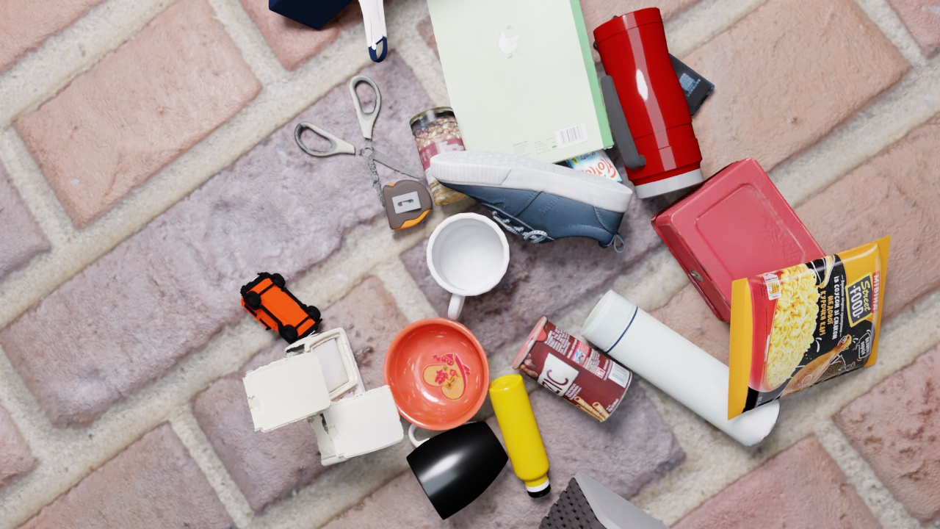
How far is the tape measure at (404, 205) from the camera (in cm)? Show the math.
Edge pixels: (400, 180), (413, 226)
Physical size across the view ~ 5.8 cm
Apparent size = sqrt((413 - 400)**2 + (226 - 180)**2) = 48 px
Focal length ~ 670 px
Distance from the camera = focal length * physical size / apparent size = 670 * 5.8 / 48 = 81.0 cm
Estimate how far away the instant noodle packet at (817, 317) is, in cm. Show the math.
Edge pixels: (888, 237), (728, 419)
Physical size across the view ~ 26.3 cm
Apparent size = sqrt((888 - 728)**2 + (419 - 237)**2) = 242 px
Distance from the camera = focal length * physical size / apparent size = 670 * 26.3 / 242 = 72.8 cm
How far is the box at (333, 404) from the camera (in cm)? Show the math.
Edge pixels: (255, 430), (388, 386)
Physical size across the view ~ 15.2 cm
Apparent size = sqrt((388 - 255)**2 + (430 - 386)**2) = 140 px
Distance from the camera = focal length * physical size / apparent size = 670 * 15.2 / 140 = 72.7 cm
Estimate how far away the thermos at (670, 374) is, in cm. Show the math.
Edge pixels: (592, 310), (772, 430)
Physical size across the view ~ 24.8 cm
Apparent size = sqrt((772 - 592)**2 + (430 - 310)**2) = 216 px
Distance from the camera = focal length * physical size / apparent size = 670 * 24.8 / 216 = 76.9 cm
